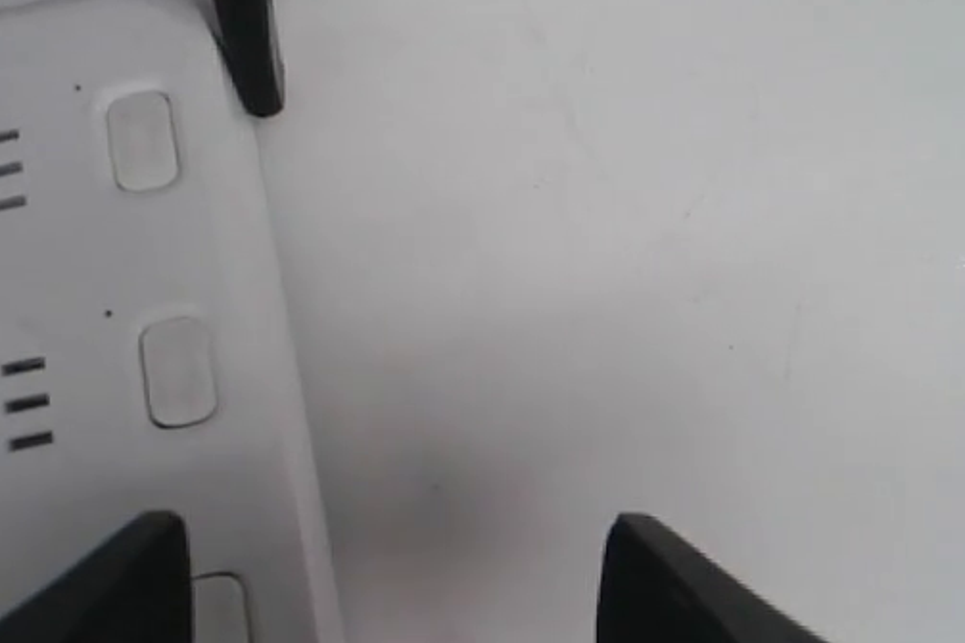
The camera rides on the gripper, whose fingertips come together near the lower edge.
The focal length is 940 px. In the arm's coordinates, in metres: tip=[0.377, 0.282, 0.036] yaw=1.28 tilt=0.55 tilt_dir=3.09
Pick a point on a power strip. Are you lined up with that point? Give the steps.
Power strip: at (79, 357)
Spot straight below the gripper: (422, 604)
Offset right in the image ≈ -0.056 m
Offset up in the image ≈ 0.040 m
Image right, in the arm's axes = (cos(yaw), sin(yaw)) = (cos(1.28), sin(1.28)) = (0.287, 0.958)
Image up, in the arm's axes = (-sin(yaw), cos(yaw)) = (-0.958, 0.287)
Move = offset right × image right + offset up × image up = -0.056 × (0.287, 0.958) + 0.040 × (-0.958, 0.287) = (-0.054, -0.042) m
Goal = tip + move = (0.377, 0.282) + (-0.054, -0.042) = (0.323, 0.240) m
Distance to move = √((-0.054)² + (-0.042)²) = 0.068 m
Lined up (within 0.02 m)? 0.068 ≥ 0.02, so no
